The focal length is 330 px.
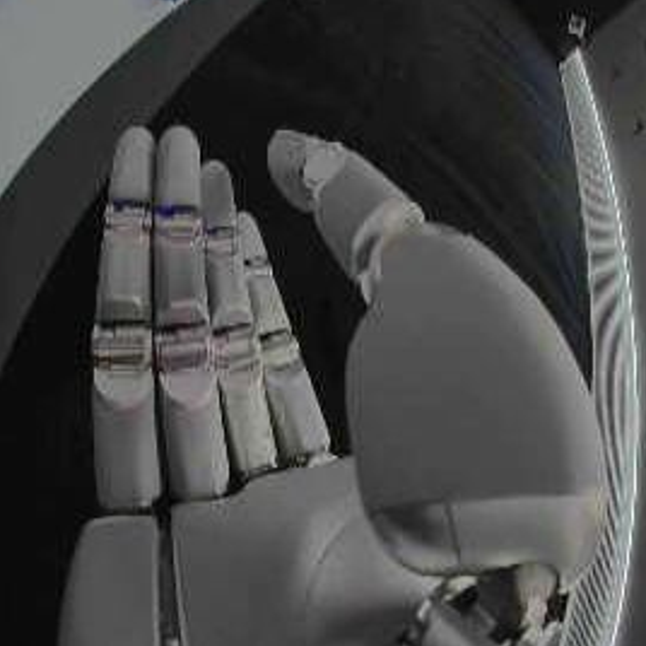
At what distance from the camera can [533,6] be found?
70.51 inches

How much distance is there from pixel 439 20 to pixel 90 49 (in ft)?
5.715

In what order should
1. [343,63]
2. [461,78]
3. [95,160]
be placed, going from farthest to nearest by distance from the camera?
1. [461,78]
2. [343,63]
3. [95,160]

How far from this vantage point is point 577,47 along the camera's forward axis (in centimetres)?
183.9

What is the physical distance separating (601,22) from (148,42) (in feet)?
10.529

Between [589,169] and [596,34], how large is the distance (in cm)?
111.4

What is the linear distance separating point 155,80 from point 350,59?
0.887m

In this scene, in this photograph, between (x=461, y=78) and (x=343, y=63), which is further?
(x=461, y=78)

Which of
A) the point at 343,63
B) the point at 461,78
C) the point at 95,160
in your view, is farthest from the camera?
the point at 461,78

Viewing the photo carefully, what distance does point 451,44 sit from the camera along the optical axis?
130.5 cm

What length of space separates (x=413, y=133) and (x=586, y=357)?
128.3 cm

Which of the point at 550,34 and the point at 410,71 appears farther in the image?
the point at 550,34

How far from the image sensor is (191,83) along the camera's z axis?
716mm

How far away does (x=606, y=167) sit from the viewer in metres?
1.534

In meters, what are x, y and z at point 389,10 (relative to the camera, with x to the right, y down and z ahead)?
(0.286, -1.083, 1.136)

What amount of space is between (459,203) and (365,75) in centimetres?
49.8

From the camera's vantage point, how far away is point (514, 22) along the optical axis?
1.830 metres

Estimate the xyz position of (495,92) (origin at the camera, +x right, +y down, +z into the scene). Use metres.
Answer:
(0.915, -0.956, 1.396)

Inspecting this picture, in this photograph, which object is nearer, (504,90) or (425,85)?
(425,85)

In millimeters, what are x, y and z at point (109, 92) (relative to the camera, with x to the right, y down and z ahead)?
(-210, -171, 244)

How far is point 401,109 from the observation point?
3.408 feet

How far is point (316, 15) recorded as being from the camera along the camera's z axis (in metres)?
0.950

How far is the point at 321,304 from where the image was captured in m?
0.687
